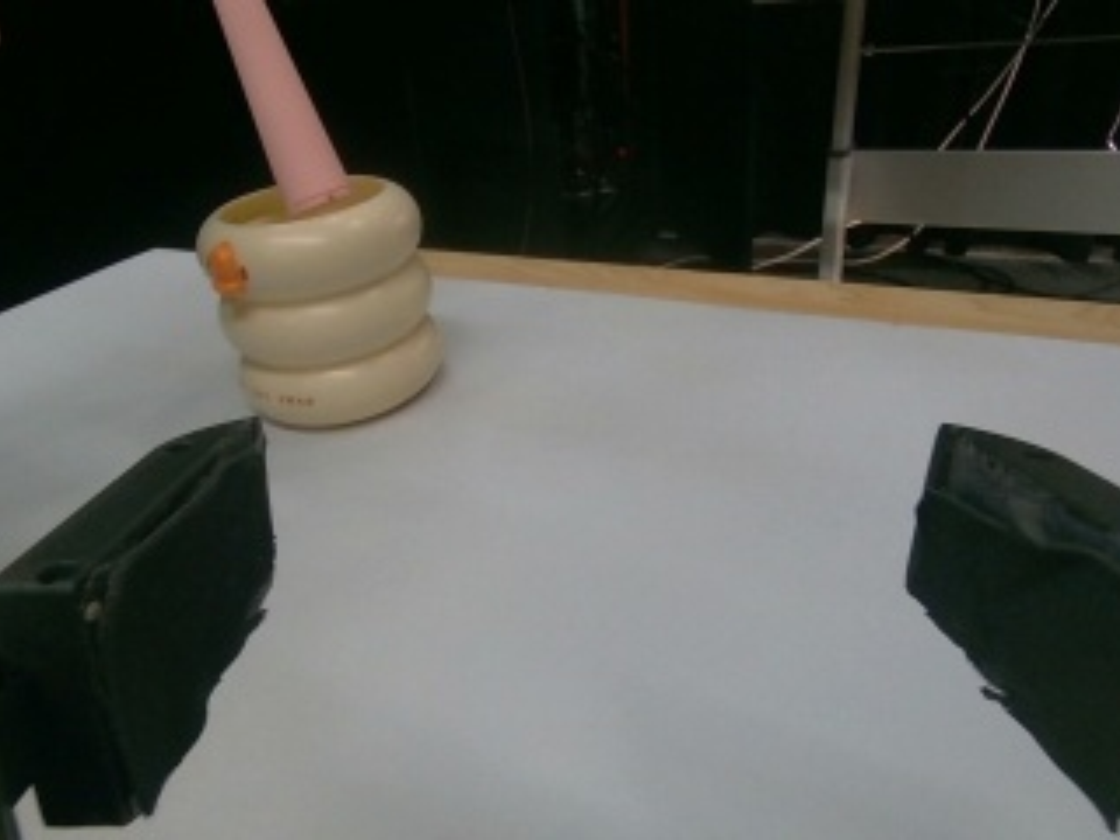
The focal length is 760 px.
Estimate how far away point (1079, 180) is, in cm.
135.4
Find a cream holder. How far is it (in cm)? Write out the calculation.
Pixel: (320, 281)
Edge pixels: (305, 215), (340, 422)
Apparent size = √((340 - 305)² + (422 - 215)²) = 210 px
Physical size ≈ 9.4 cm
Depth = focal length × physical size / apparent size = 760 × 9.4 / 210 = 34.0 cm
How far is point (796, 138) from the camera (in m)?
1.723
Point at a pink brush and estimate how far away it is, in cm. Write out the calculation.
Pixel: (306, 166)
Edge pixels: (252, 109), (304, 87)
Apparent size = √((304 - 252)² + (109 - 87)²) = 56 px
Physical size ≈ 2.4 cm
Depth = focal length × physical size / apparent size = 760 × 2.4 / 56 = 32.6 cm
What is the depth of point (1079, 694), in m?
0.067
